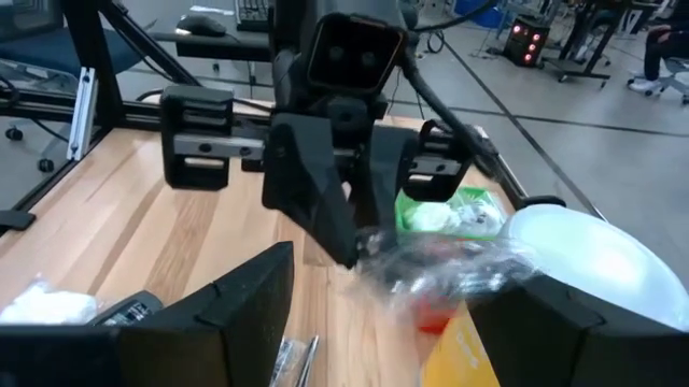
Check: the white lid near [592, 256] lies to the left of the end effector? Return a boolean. false
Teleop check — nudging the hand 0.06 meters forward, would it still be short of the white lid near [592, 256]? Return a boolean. true
